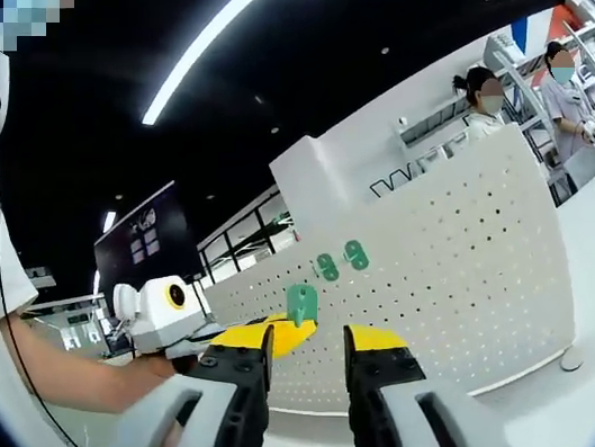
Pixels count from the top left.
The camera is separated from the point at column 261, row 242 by 450 centimetres.
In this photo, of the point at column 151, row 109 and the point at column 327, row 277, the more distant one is the point at column 151, row 109.
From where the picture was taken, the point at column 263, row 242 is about 448 centimetres away.
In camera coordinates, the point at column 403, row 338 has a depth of 30 centimetres.
